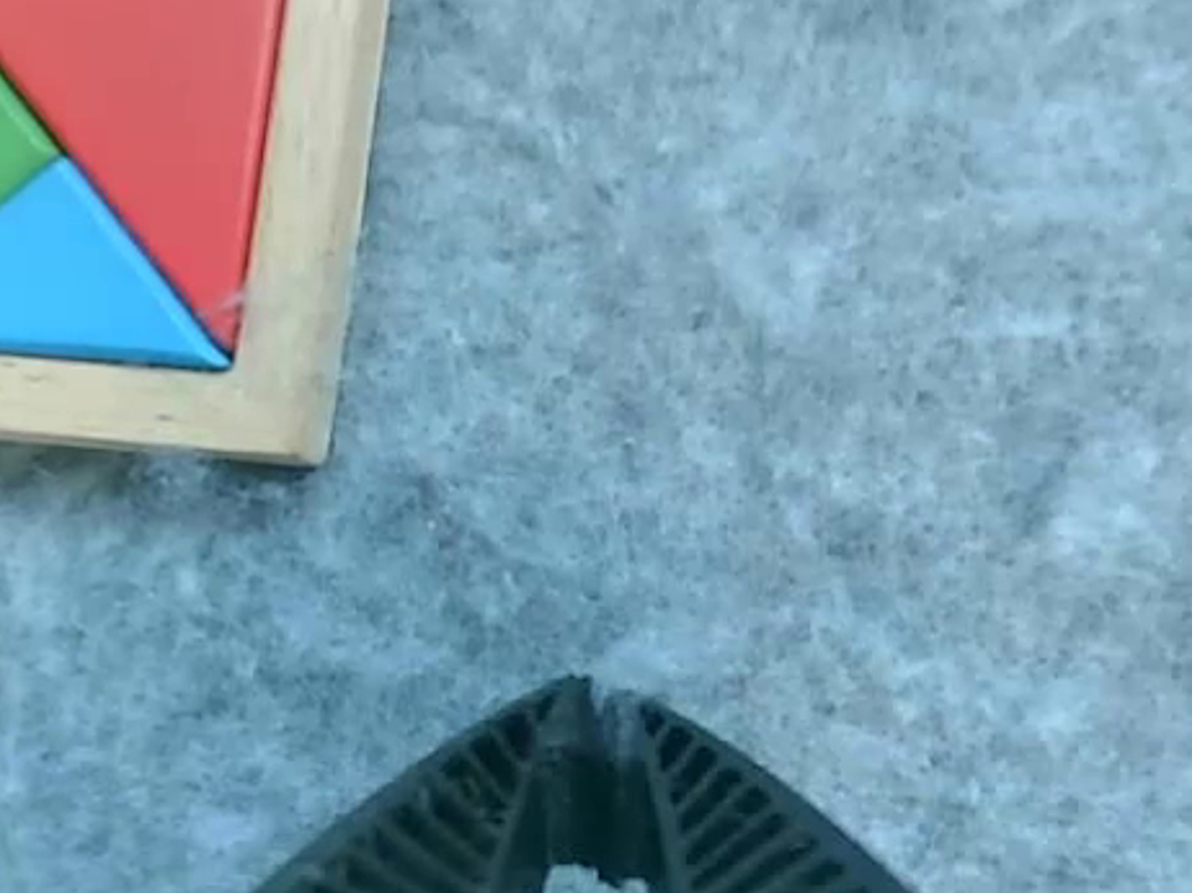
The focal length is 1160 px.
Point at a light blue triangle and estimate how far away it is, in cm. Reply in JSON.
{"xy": [52, 274], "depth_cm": 13.7}
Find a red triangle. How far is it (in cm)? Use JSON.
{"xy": [130, 58], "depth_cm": 14.1}
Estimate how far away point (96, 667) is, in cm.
14.0
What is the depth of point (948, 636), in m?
0.133
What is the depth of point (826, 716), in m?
0.133
